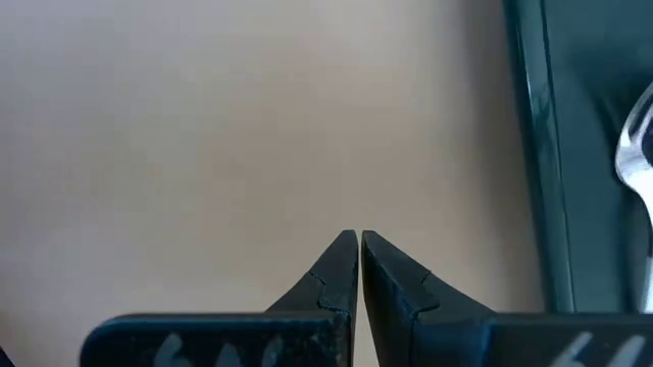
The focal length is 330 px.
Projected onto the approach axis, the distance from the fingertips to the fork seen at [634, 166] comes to 0.05 meters.
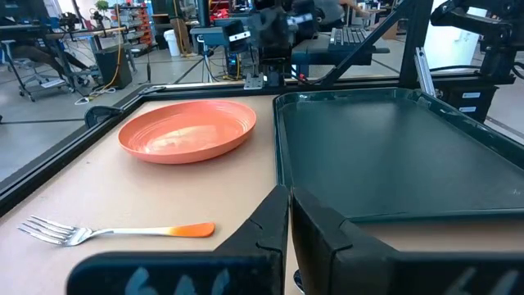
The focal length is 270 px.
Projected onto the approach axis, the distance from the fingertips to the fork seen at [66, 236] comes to 0.15 meters.
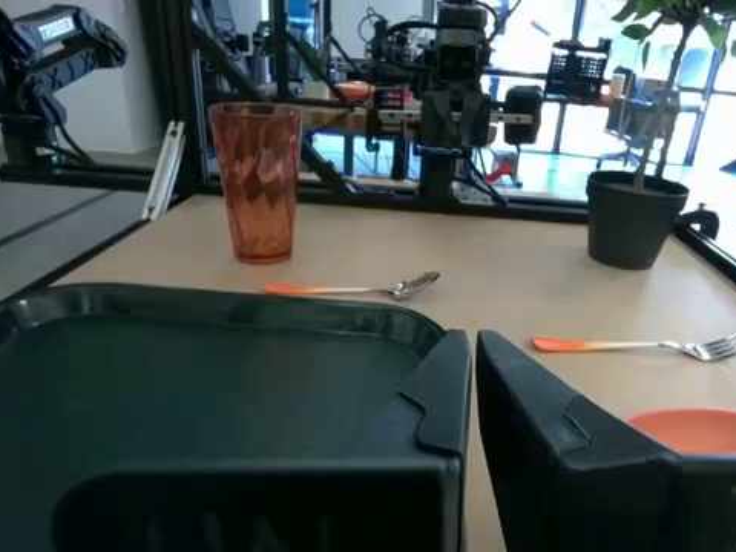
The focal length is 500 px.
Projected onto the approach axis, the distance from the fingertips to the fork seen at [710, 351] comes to 0.30 meters.
